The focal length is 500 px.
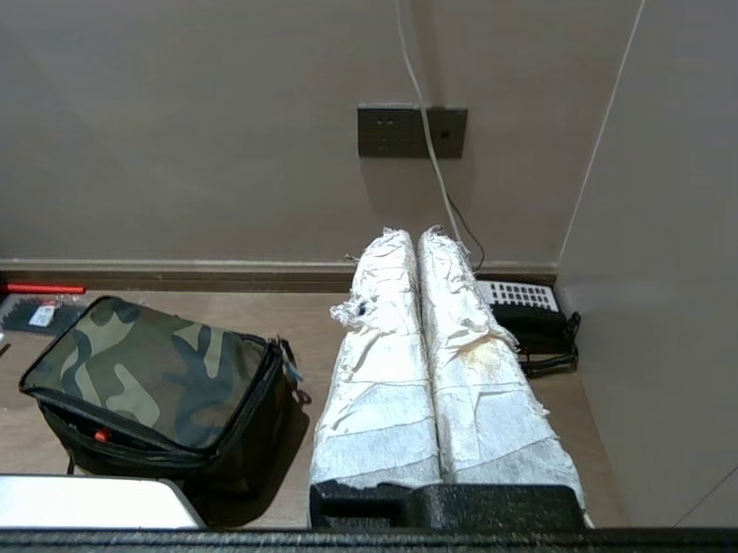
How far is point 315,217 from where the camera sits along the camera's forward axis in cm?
92.9

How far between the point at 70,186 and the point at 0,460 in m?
0.469

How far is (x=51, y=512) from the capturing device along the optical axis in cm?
47.6

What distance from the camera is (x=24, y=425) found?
0.825 metres

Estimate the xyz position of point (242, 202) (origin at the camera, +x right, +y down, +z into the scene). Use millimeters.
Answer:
(-230, -135, 909)

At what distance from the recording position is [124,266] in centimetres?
101.2

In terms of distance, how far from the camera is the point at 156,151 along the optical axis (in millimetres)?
841

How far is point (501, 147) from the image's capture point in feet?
2.690

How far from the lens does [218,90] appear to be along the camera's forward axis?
2.514ft

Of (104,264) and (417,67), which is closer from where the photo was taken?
(417,67)

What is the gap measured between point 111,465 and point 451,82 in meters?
0.719

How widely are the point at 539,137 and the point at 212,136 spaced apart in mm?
535

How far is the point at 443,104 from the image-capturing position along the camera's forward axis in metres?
0.773

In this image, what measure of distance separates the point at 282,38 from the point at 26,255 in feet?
2.334

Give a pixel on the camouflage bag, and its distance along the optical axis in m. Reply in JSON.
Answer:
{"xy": [158, 381], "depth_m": 0.675}

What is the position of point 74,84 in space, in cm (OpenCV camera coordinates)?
(-45.4, -29.6, 76.5)
